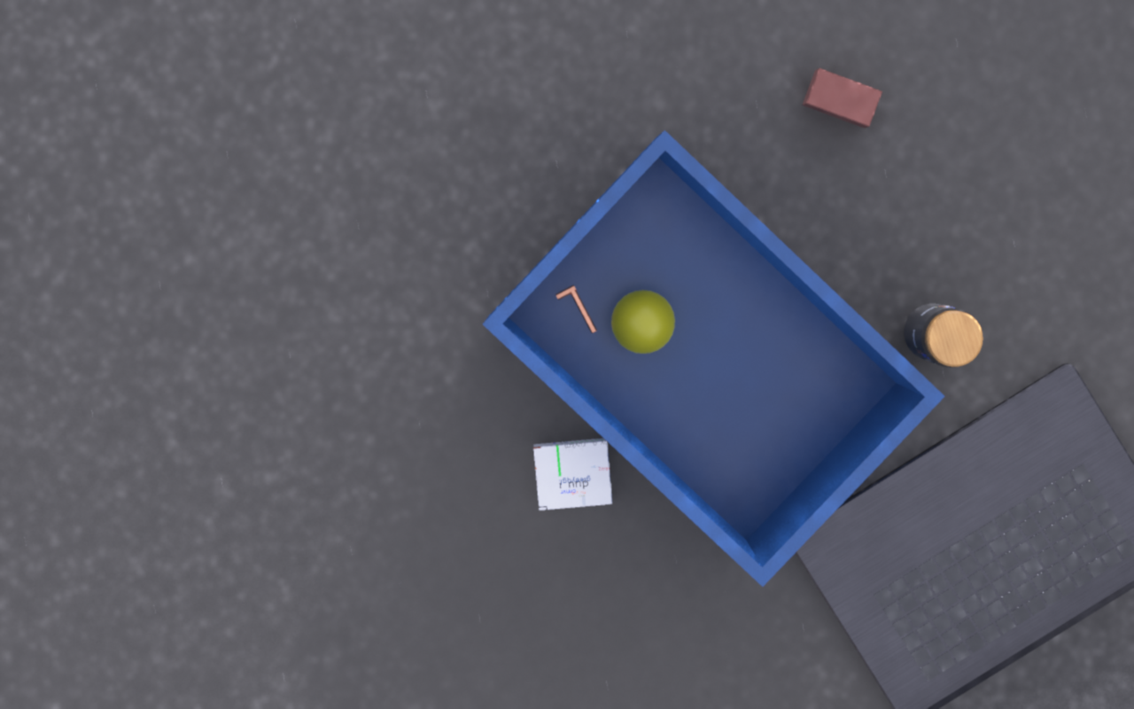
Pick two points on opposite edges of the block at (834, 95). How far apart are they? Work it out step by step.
True size ≈ 7.3 cm
Opposite edges: (809, 86), (874, 110)
Apparent size = √((874 − 809)² + (110 − 86)²) = 69 px
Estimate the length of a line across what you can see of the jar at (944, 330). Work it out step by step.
True size ≈ 5.8 cm
Opposite edges: (934, 362), (952, 307)
Apparent size = √((952 − 934)² + (362 − 307)²) = 58 px
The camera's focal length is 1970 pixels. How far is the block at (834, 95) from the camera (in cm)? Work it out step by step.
Depth = focal length × true size ÷ apparent size = 1970 × 7.3 ÷ 69 = 208.4 cm
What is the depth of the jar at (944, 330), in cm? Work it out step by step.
Depth = focal length × true size ÷ apparent size = 1970 × 5.8 ÷ 58 = 197.0 cm
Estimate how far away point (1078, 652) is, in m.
2.076
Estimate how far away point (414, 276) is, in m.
2.097
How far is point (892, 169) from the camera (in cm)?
209.2
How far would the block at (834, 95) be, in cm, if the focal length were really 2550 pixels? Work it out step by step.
Depth = focal length × true size ÷ apparent size = 2550 × 7.3 ÷ 69 = 269.8 cm
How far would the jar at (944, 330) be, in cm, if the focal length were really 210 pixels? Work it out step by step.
Depth = focal length × true size ÷ apparent size = 210 × 5.8 ÷ 58 = 21.0 cm
